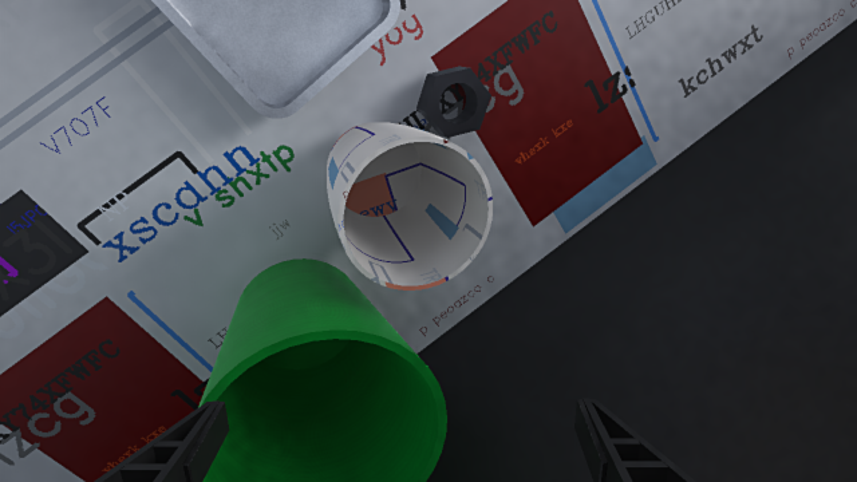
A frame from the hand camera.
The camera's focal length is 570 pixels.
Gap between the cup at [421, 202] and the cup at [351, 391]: 0.011m
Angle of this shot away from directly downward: 26 deg
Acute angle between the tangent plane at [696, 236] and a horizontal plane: 90 deg
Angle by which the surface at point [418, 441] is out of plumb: 8 deg
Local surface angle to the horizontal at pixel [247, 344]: 82 deg
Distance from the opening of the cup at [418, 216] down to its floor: 0.066m
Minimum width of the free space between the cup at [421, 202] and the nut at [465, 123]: 0.009m
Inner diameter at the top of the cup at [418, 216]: 0.049m
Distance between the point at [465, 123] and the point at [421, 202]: 0.038m
